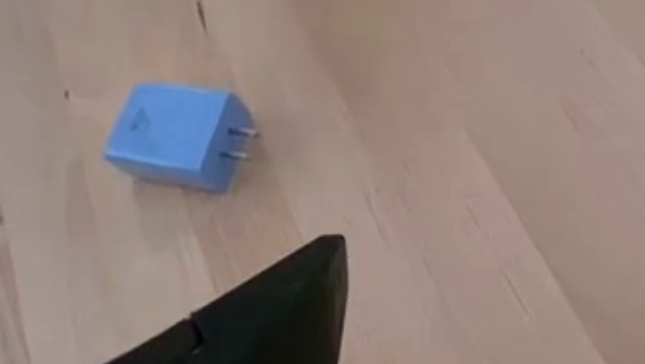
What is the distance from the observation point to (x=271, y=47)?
1.226ft

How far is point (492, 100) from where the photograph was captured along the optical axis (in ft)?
1.04

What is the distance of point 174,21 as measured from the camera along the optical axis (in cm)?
40.3

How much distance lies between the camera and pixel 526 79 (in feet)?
1.04

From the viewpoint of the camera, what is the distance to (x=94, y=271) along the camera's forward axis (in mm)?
353

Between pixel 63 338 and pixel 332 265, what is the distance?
28.2cm

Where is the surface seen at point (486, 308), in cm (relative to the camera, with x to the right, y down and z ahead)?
(7.2, 5.5, 28.1)

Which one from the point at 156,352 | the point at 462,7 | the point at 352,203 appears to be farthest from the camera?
the point at 462,7

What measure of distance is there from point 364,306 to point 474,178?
7.7cm

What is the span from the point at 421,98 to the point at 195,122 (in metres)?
0.11

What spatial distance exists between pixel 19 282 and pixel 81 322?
4.5cm

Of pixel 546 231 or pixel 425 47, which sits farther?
pixel 425 47

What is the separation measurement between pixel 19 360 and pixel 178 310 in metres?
0.08

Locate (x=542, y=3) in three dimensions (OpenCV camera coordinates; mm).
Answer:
(116, -95, 330)

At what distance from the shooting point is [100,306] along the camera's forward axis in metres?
0.34

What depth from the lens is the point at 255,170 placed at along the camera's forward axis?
1.135ft

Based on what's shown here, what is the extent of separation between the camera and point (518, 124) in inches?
12.14

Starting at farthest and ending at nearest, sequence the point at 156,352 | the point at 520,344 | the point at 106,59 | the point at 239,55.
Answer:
the point at 106,59 > the point at 239,55 > the point at 520,344 > the point at 156,352

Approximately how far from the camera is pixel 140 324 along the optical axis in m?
0.33

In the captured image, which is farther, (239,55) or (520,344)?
(239,55)

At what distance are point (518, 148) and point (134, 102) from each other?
19.2 centimetres

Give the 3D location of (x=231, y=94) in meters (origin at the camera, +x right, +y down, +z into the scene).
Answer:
(-0.043, -0.044, 0.337)

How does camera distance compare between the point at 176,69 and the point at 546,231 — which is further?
the point at 176,69
